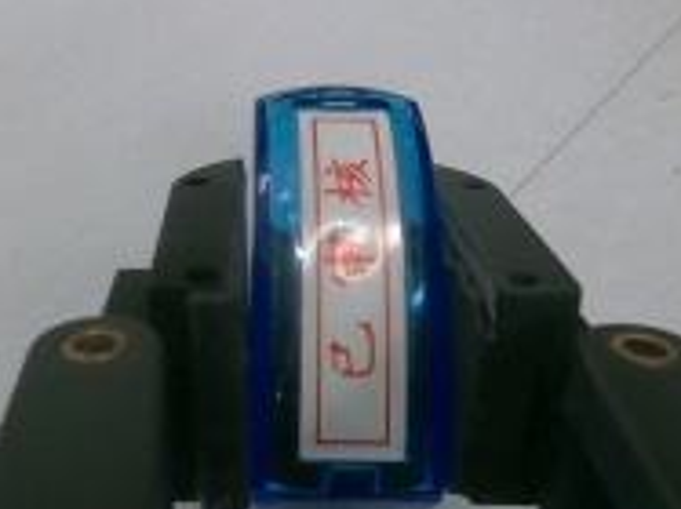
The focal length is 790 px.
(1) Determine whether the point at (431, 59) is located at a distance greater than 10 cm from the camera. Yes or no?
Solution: yes
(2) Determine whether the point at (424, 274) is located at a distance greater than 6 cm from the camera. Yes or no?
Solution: yes
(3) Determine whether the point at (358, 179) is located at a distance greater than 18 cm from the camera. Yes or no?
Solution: no
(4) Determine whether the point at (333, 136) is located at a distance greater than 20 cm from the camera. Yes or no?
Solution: no
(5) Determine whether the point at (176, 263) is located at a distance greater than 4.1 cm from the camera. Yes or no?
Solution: yes
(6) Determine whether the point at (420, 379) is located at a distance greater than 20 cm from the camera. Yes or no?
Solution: no
